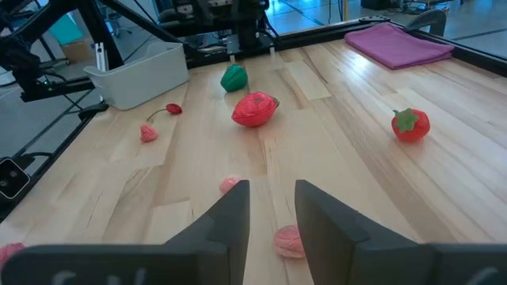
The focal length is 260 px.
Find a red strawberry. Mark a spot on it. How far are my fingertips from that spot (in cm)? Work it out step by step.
Where the fingertips would meet: pixel (276, 187), depth ≈ 10.9 cm
Red strawberry: pixel (410, 121), depth ≈ 28.8 cm
Ahead = object depth - fingertip depth = 28.8 - 10.9 = 17.9 cm
Right of the fingertips ≈ 16.9 cm
Down from the fingertips ≈ -4.4 cm
Total distance = sqrt(ahead^2 + right^2 + down^2) = sqrt(17.9^2 + 16.9^2 + (-4.4)^2) = 25.0 cm
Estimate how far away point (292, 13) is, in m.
3.640
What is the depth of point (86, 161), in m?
0.400
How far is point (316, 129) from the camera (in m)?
0.365
